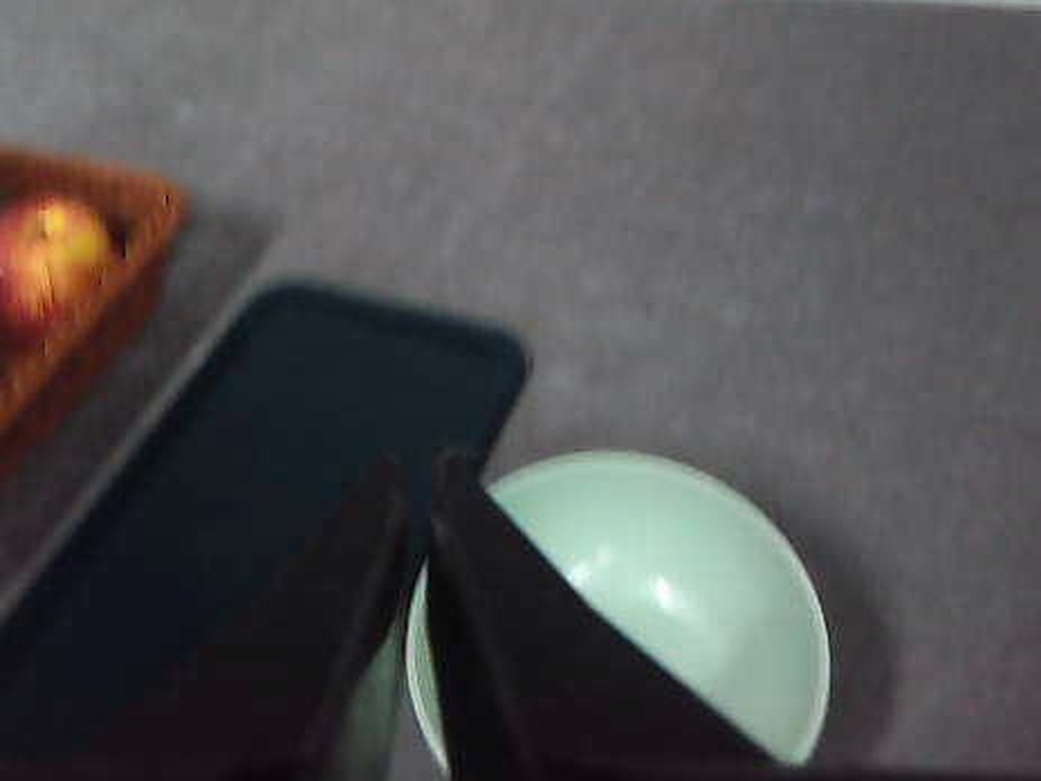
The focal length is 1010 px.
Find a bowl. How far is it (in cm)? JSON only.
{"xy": [656, 541], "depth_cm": 39.5}
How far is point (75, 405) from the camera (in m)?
0.54
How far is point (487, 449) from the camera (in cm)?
46.3
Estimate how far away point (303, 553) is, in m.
0.10
